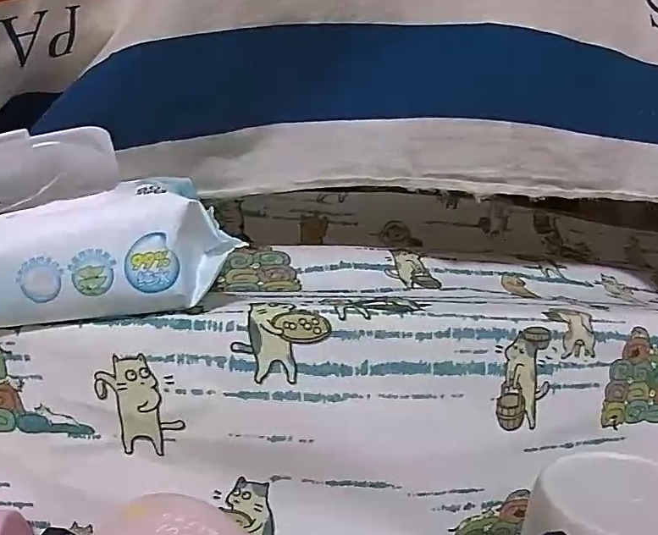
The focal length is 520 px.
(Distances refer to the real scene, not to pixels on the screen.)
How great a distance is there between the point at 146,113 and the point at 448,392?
0.747 ft

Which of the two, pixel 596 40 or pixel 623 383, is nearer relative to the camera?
pixel 623 383

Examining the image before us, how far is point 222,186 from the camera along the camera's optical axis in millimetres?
327

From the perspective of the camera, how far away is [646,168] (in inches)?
13.32

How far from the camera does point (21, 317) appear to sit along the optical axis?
0.21 meters

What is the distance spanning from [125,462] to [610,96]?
38.2 centimetres

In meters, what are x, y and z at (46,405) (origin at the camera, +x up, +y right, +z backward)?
(-0.061, -0.136, -0.217)

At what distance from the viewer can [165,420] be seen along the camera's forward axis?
227 mm

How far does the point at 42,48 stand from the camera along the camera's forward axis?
0.25m

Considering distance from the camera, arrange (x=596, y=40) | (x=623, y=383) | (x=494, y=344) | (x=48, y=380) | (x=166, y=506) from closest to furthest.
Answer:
(x=166, y=506) → (x=48, y=380) → (x=494, y=344) → (x=623, y=383) → (x=596, y=40)

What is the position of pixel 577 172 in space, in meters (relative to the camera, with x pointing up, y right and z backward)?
(0.071, 0.166, -0.322)

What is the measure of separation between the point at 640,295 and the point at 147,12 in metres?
0.41

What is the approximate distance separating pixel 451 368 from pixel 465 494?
0.238 ft

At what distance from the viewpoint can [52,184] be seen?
24.3 cm

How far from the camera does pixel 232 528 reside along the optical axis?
7.21 inches

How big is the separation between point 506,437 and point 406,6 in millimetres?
263

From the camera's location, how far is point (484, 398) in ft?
0.85

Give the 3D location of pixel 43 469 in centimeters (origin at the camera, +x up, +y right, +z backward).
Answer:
(-9.5, -14.4, -21.8)

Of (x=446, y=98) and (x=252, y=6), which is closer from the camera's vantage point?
(x=252, y=6)

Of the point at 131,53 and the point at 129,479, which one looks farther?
the point at 131,53

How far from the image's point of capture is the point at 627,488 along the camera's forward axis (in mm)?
151

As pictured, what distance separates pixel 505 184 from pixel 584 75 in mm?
104

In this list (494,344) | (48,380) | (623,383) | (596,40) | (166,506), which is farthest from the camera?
(596,40)
